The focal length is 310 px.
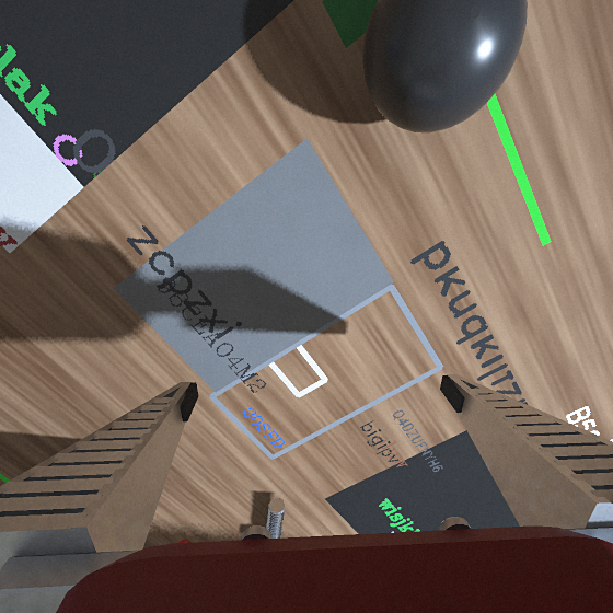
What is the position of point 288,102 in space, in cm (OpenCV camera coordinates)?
(-0.7, -7.5, 11.3)

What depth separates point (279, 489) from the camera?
0.189 m

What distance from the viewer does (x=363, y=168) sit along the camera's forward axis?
12.2cm

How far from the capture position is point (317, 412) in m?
0.167

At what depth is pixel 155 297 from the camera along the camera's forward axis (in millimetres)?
141

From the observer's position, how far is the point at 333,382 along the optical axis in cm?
16.0

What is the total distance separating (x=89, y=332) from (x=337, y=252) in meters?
0.123

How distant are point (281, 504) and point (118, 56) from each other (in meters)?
0.223

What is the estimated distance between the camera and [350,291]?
141 mm

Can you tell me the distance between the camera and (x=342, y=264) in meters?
0.137

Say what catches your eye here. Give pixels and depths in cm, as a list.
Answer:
- bolt [276,518]: 18.1 cm
- ball [439,58]: 7.6 cm

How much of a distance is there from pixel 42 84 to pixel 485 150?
0.541 ft

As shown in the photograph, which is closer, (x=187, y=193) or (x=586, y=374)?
(x=187, y=193)

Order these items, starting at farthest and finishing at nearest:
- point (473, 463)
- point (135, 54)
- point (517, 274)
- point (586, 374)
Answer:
point (473, 463)
point (586, 374)
point (517, 274)
point (135, 54)

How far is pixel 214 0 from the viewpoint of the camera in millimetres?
102

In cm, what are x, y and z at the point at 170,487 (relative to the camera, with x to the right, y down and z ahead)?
(-8.2, 10.9, 18.7)

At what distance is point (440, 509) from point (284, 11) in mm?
264

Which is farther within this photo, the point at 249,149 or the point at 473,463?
the point at 473,463
